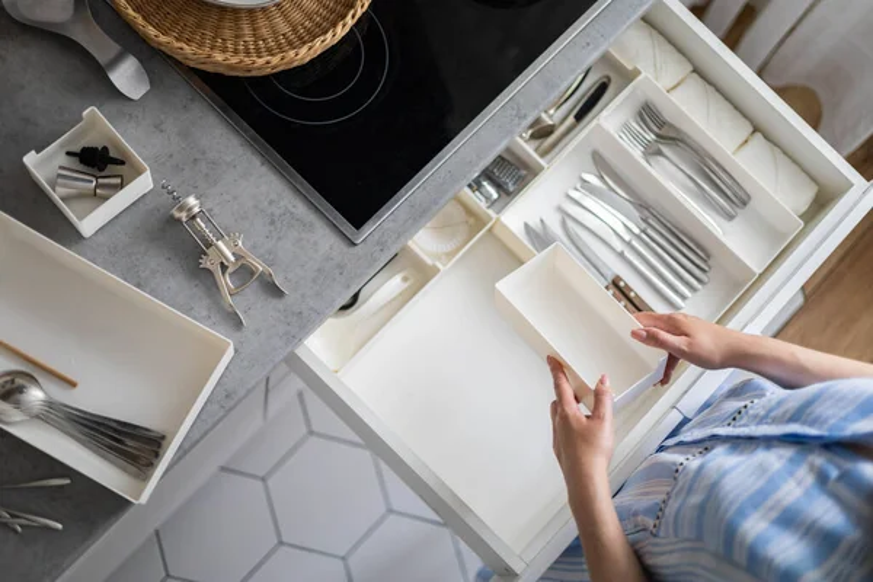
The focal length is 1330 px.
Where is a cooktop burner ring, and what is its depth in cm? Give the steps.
Pixel: (341, 96)
Edge pixels: (275, 115), (389, 56)
Span in pixels = sqrt((389 - 275)^2 + (115 - 56)^2) = 128 px
Physical span: about 15.7 cm
Distance from the camera = focal length * physical span / span in pixels = 1330 * 15.7 / 128 = 163.1 cm
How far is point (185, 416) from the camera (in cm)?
148.0
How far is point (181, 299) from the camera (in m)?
1.519
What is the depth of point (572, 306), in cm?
176.5
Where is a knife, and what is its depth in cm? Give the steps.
Pixel: (648, 234)
Edge pixels: (581, 184), (703, 284)
Span in pixels = sqrt((703 - 581)^2 + (284 - 184)^2) = 158 px
Physical span: about 21.7 cm
Distance from the camera = focal length * physical span / span in pixels = 1330 * 21.7 / 158 = 182.7 cm
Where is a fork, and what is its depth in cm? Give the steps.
Pixel: (677, 162)
Edge pixels: (624, 124), (735, 217)
Span in pixels = sqrt((735 - 624)^2 + (217 - 124)^2) = 145 px
Physical span: about 20.2 cm
Distance from the camera = focal length * physical span / span in pixels = 1330 * 20.2 / 145 = 185.3 cm
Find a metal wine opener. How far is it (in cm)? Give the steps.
Pixel: (218, 248)
Edge pixels: (165, 182), (285, 294)
Span in pixels = sqrt((285 - 165)^2 + (294 - 182)^2) = 164 px
Physical span: about 18.8 cm
Distance from the camera = focal length * physical span / span in pixels = 1330 * 18.8 / 164 = 152.5 cm
